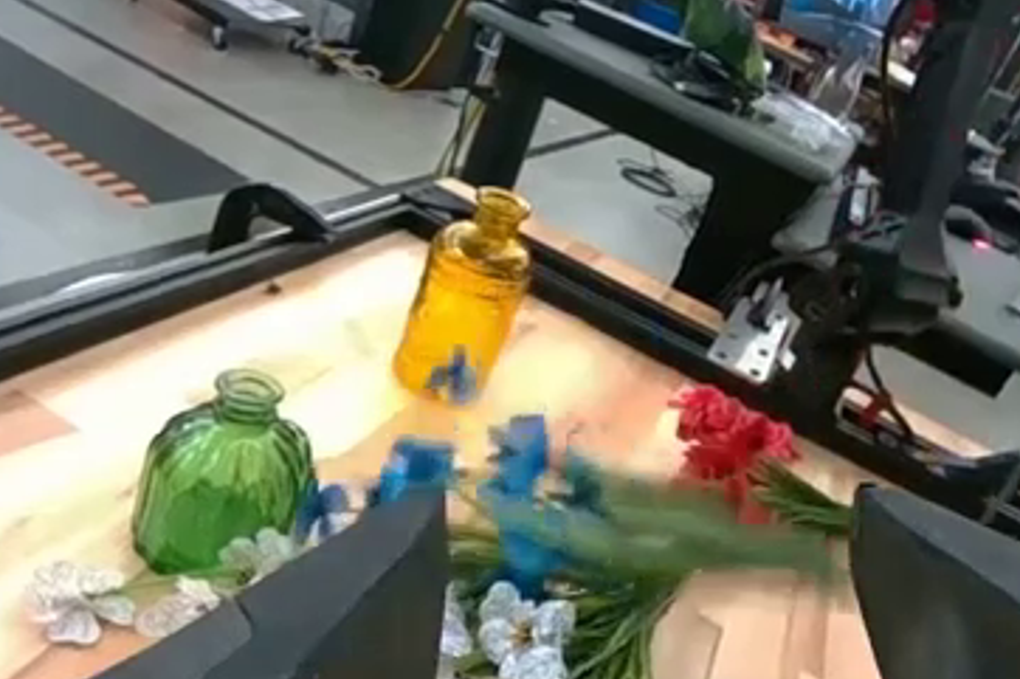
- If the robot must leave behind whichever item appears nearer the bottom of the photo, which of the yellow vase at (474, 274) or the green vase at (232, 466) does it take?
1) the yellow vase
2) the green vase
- 1)
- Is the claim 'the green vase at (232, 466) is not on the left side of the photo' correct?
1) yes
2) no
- 2)
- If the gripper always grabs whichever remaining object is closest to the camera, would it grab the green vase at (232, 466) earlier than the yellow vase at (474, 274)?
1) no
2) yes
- 2)
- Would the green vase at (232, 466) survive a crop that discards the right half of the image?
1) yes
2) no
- 1)
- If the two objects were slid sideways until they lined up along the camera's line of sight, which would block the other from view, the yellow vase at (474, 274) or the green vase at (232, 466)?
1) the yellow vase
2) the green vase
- 2)
